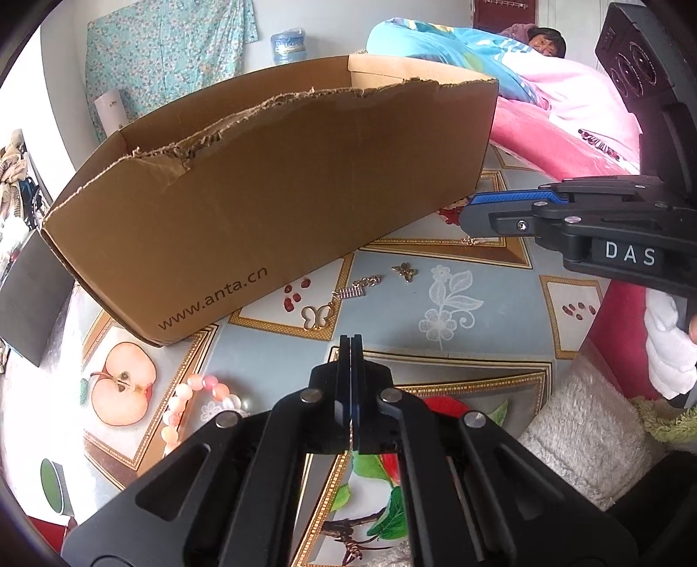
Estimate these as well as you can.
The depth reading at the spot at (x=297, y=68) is 0.24 m.
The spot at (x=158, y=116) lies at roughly 0.19 m from the camera.
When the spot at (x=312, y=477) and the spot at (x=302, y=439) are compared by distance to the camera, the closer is the spot at (x=302, y=439).
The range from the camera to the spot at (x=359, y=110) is 0.11 m.
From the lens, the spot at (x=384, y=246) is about 0.19 m away.
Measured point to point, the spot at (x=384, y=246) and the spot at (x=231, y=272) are 0.11 m apart.
